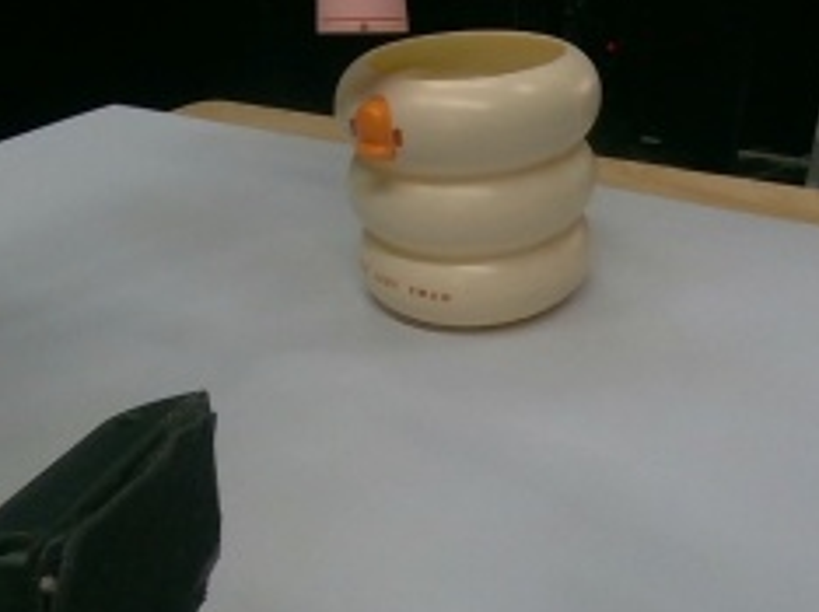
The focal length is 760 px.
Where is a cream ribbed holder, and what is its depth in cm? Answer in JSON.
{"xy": [467, 106], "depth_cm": 26.1}
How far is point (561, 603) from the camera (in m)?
0.203
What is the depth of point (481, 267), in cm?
29.6
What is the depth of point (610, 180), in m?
0.490
